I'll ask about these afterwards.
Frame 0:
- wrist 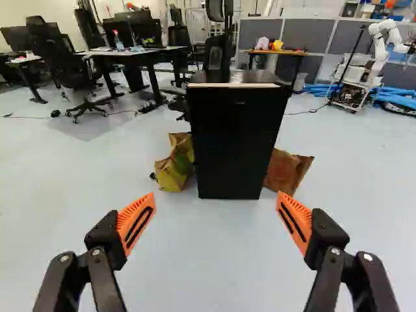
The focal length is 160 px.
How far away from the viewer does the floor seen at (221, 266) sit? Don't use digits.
Eighty-three centimetres.
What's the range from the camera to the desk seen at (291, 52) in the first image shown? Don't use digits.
Two hundred fifty-one centimetres.
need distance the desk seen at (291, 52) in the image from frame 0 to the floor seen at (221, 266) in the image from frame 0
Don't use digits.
Three hundred sixteen centimetres.
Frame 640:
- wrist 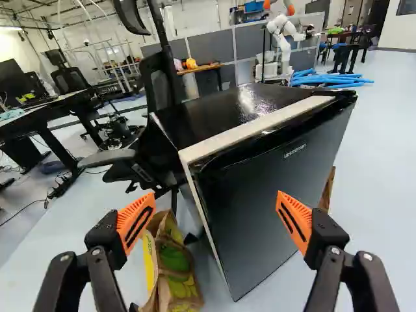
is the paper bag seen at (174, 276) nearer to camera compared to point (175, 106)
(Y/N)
N.
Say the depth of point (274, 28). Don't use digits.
Two hundred nine centimetres.
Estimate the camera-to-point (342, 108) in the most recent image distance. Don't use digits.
Thirty-seven centimetres.
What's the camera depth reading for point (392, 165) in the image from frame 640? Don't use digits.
One hundred nineteen centimetres.
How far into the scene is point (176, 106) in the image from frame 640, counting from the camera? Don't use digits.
Fifty-four centimetres.
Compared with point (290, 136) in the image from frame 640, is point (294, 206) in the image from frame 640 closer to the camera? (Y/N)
Y.
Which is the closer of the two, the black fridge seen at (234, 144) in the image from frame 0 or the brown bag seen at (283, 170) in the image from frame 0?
The black fridge.
